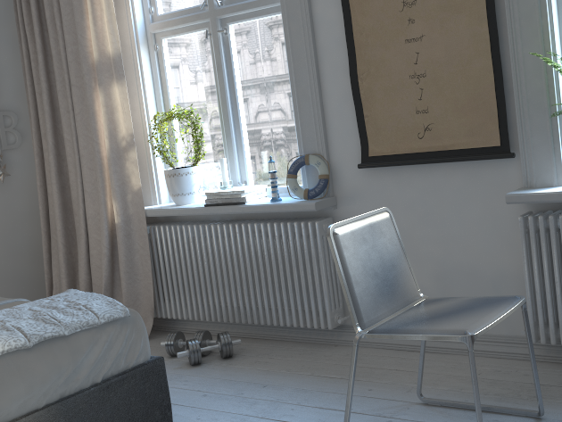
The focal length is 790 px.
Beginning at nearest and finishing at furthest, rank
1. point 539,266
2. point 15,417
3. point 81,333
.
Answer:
point 15,417
point 81,333
point 539,266

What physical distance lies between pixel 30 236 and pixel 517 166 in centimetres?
324

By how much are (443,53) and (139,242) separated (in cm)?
210

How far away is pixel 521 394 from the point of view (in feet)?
9.98

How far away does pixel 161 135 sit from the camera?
4.62 metres

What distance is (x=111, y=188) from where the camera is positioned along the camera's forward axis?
15.2 feet

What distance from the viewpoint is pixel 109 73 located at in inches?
176

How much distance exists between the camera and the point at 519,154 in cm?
332

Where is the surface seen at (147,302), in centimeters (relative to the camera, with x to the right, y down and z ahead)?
(-76, 53, 464)

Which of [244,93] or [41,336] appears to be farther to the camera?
[244,93]

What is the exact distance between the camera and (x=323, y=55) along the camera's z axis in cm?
385

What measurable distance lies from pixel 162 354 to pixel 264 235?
0.87 m

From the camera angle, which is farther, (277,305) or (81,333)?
(277,305)

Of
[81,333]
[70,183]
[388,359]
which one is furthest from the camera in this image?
[70,183]

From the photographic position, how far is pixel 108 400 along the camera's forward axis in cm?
290

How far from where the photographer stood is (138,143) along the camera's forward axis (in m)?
4.72

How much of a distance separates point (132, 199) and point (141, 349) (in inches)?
65.0

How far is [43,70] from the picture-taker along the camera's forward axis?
15.5 feet

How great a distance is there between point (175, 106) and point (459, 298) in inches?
89.6

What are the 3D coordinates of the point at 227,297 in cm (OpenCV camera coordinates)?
(-29, 46, 432)

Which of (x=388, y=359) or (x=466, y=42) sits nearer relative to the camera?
(x=466, y=42)

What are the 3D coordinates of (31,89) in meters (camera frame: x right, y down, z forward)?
(-1.50, -0.74, 4.87)

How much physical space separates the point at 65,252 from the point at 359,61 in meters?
2.21
